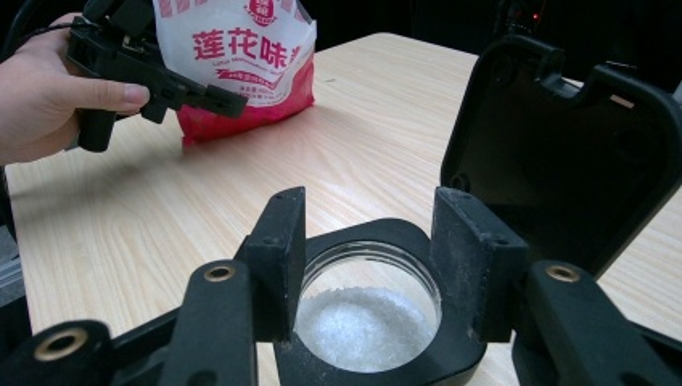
less depth (the upright bag at (243, 55) vs the lid at (565, 153)) - The lid
less depth (point (55, 258) vs point (660, 287)) - Point (660, 287)
less depth (point (462, 267) vs point (243, 60)) - Point (462, 267)
less depth (point (546, 55) vs point (640, 283)) - Point (546, 55)
point (521, 118) camera distance - 11 cm
point (243, 60) distance from the lid at (565, 153) - 27 cm
